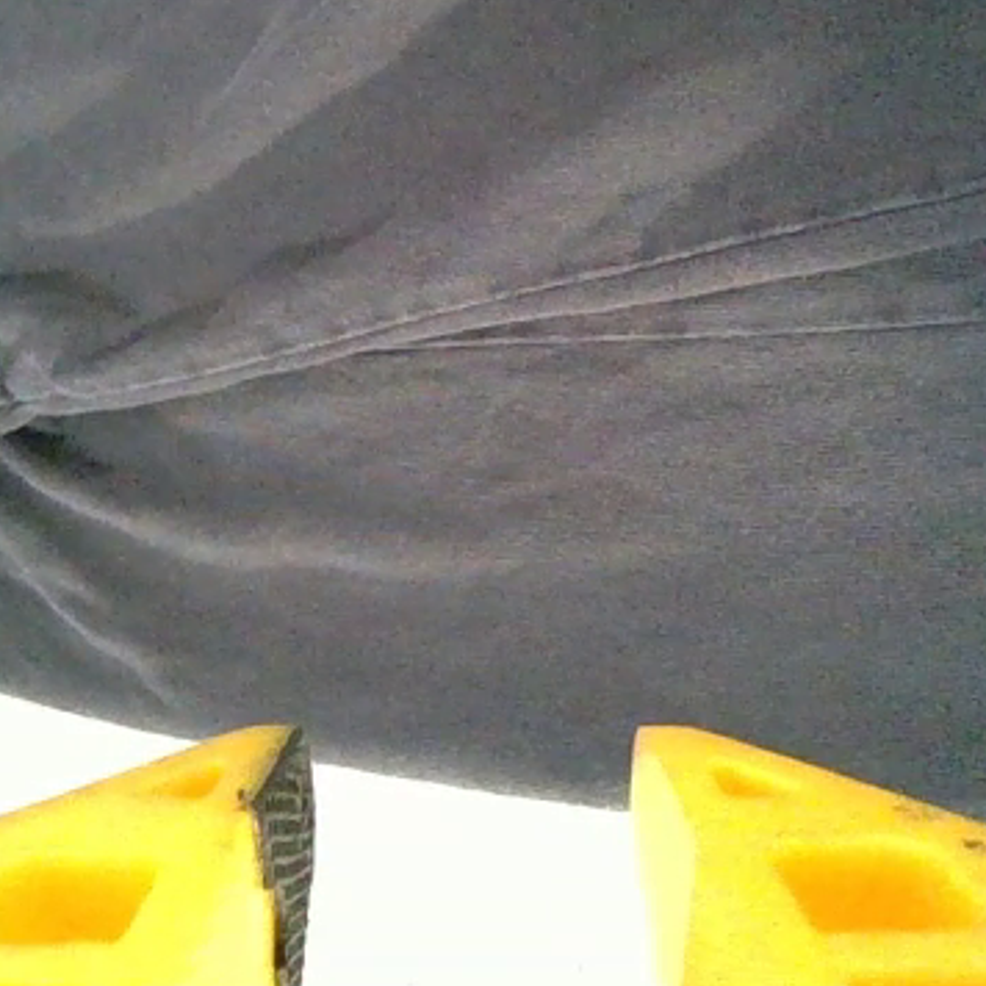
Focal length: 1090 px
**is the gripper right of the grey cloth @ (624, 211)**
No.

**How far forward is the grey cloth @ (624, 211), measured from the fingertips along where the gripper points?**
5.3 in.

